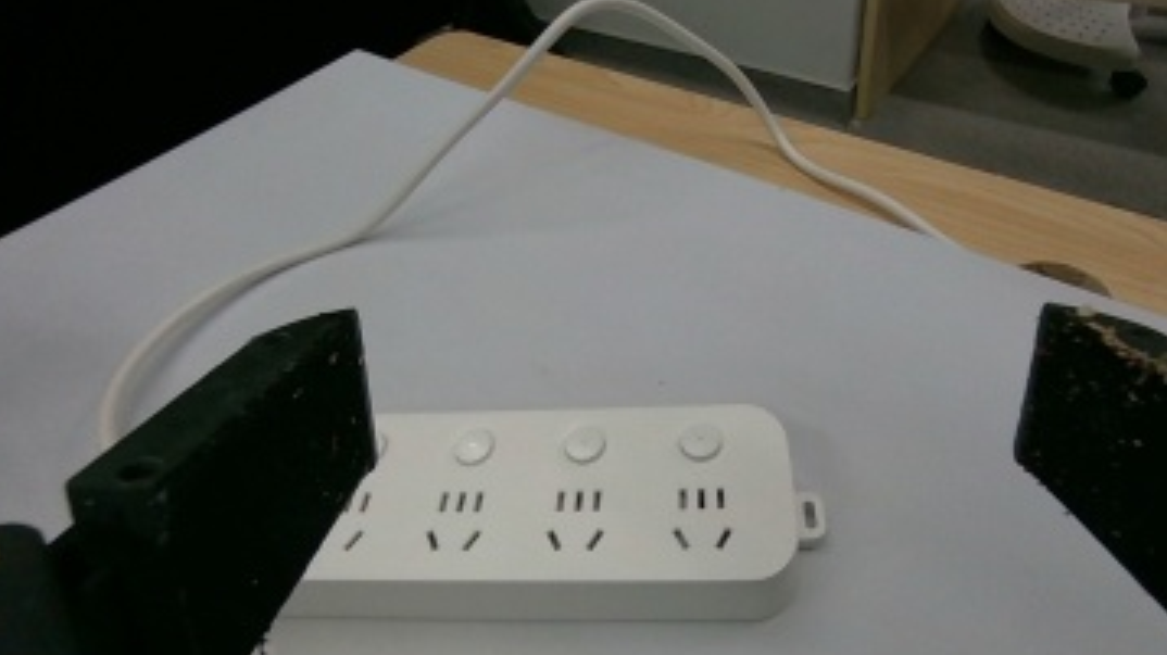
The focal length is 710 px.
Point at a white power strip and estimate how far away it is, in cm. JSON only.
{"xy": [604, 513], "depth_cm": 23.9}
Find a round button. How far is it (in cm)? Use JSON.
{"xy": [699, 441], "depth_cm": 25.3}
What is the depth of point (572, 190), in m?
0.430
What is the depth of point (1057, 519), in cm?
25.1
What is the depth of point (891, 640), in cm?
22.8
